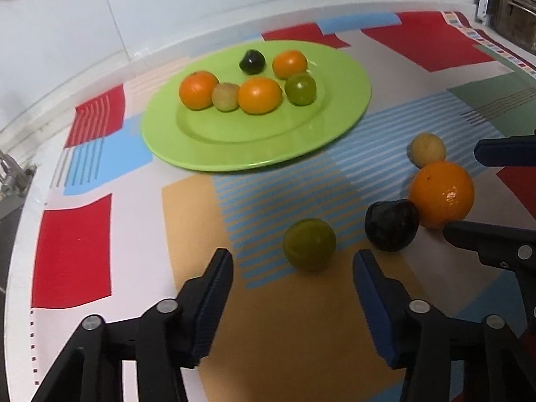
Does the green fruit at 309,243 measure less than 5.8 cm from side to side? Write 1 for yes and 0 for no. 1
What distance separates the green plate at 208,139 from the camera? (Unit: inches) ~8.4 in.
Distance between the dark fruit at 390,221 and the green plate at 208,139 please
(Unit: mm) ~155 mm.
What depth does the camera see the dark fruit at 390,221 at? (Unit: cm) ~13.1 cm.
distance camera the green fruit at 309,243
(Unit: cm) ~12.9 cm.
